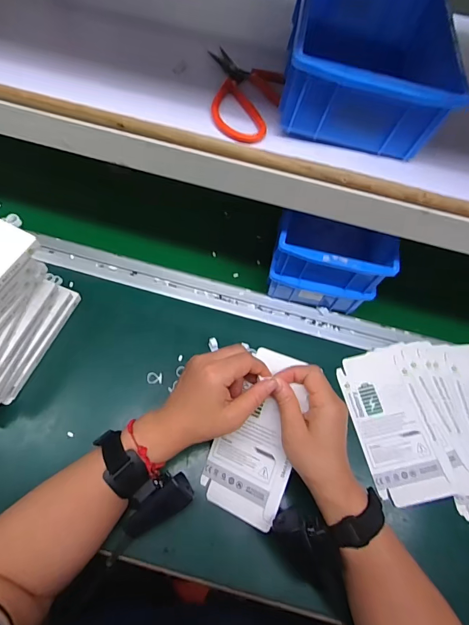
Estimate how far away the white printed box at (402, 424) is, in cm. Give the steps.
Opposite edges: (380, 348), (415, 505)
Physical span ≈ 19.5 cm
Span in pixels = √((415 - 380)² + (505 - 348)²) = 161 px
Focal length ≈ 370 px
Depth = focal length × physical span / span in pixels = 370 × 19.5 / 161 = 44.8 cm
